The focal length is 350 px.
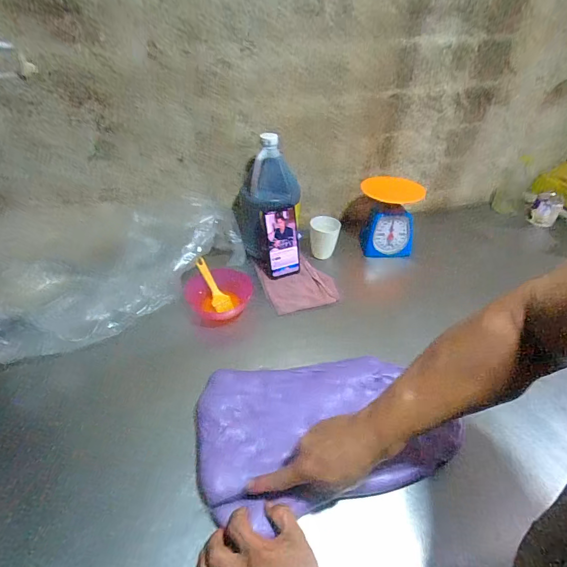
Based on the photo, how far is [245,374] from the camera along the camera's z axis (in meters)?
0.615

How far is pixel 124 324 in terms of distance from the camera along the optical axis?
685mm

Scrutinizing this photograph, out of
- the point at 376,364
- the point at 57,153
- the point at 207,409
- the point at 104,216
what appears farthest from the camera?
the point at 104,216

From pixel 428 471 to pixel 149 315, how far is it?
55.0 cm

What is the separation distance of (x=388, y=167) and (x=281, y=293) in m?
0.510

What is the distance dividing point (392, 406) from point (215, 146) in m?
0.682

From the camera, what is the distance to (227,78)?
2.383 feet

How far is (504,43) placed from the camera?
0.858 m

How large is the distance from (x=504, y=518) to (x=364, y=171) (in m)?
0.818

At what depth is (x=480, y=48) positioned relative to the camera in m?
0.843

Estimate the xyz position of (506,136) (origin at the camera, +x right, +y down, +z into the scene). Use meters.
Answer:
(0.685, -0.451, 1.078)

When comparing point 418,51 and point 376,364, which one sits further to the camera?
point 418,51

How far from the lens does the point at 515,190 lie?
3.920ft

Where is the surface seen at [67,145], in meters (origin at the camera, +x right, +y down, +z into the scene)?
(-0.443, -0.283, 0.718)

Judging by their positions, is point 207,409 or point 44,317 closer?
point 207,409

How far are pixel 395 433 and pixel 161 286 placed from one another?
1.707 ft

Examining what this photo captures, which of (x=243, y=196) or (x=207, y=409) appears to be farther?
(x=243, y=196)

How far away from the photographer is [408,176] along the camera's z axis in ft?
3.453

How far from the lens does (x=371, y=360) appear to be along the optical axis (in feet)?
2.116

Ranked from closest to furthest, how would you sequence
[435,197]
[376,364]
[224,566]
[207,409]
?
1. [224,566]
2. [207,409]
3. [376,364]
4. [435,197]

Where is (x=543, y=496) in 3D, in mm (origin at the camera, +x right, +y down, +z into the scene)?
(393, 322, 530)

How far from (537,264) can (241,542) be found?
1055mm

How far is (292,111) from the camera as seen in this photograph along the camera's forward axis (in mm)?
838
